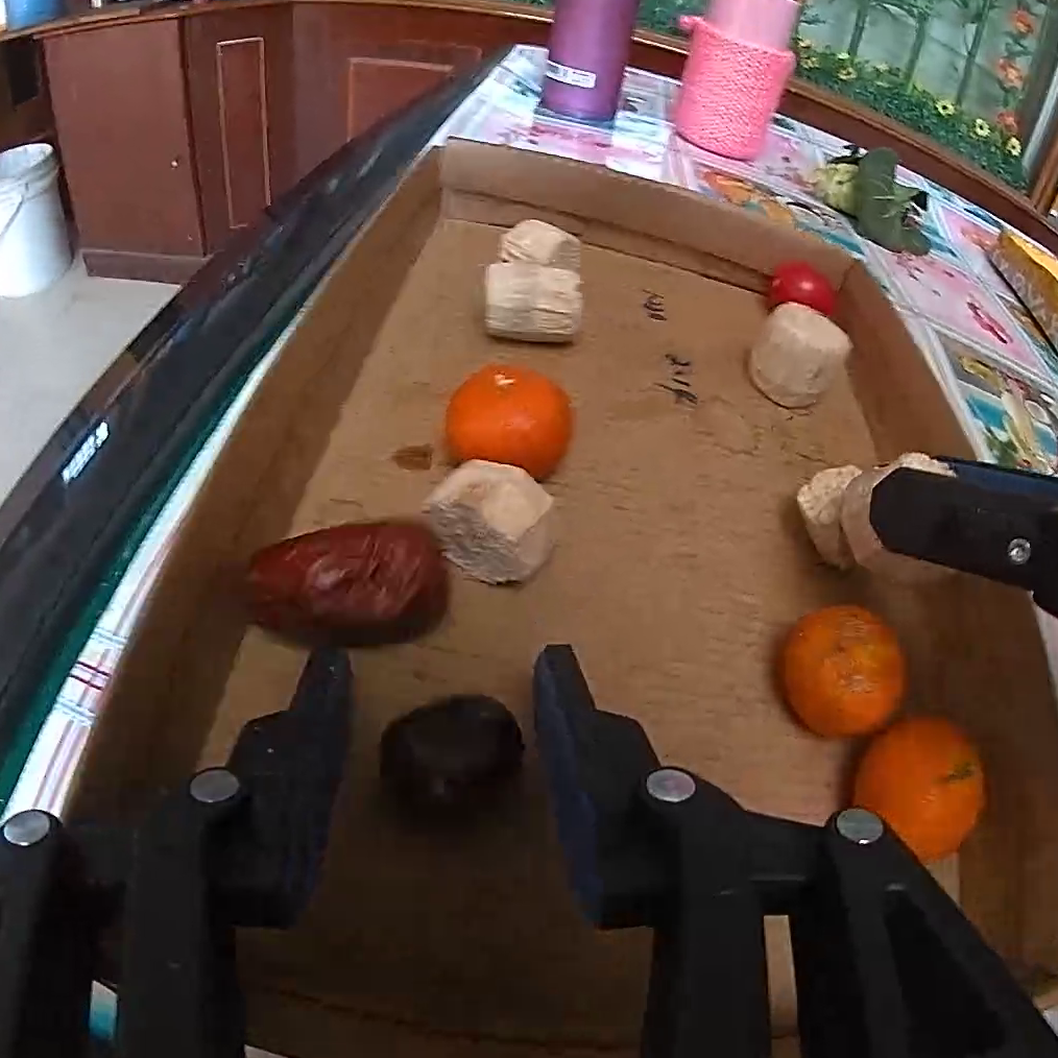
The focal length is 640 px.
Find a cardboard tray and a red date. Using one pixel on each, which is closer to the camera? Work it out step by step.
Cardboard tray: at (443, 962), depth ~ 9.7 cm
Red date: at (356, 581), depth ~ 12.7 cm
Compare the depths: 9.7 < 12.7
Closer to the camera: cardboard tray
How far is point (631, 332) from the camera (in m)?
0.23
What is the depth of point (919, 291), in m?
0.32
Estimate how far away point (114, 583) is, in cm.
14.7
